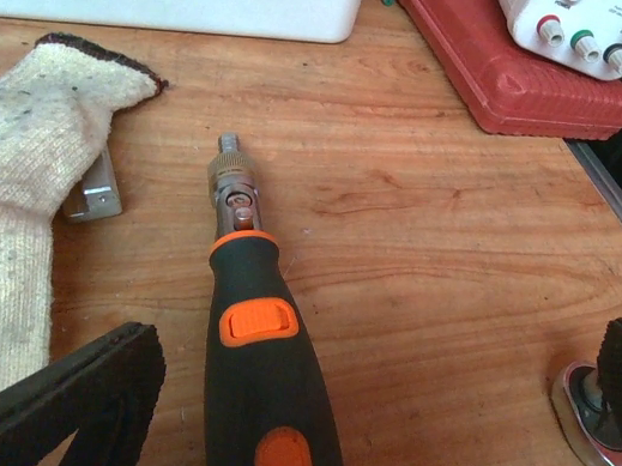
the orange-black screwdriver offset above or below gripper aim (wrist camera)	4 centimeters down
the orange-black screwdriver L/R of the jaws	left
remaining gripper advance to the orange-black screwdriver	1 centimeter
